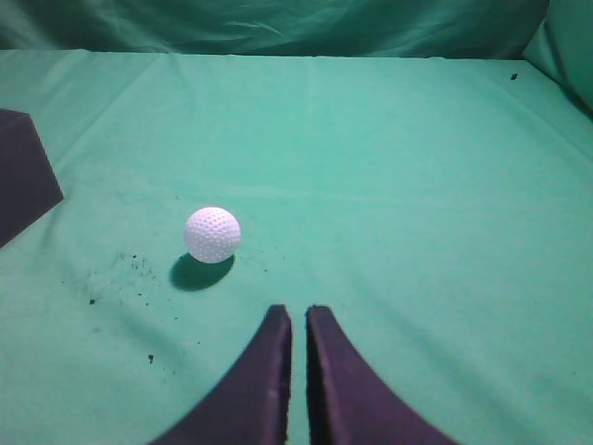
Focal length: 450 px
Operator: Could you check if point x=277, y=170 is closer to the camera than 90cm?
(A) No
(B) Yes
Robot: B
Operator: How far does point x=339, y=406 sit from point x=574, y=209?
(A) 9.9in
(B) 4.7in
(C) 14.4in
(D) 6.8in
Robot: C
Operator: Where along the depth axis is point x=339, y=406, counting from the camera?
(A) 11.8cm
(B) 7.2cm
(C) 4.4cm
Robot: B
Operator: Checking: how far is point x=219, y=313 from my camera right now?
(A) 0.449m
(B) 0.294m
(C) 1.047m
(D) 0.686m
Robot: B
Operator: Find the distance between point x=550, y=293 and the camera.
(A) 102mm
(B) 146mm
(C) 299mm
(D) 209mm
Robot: C
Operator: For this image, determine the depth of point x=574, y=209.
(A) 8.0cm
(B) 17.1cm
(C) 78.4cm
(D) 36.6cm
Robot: D
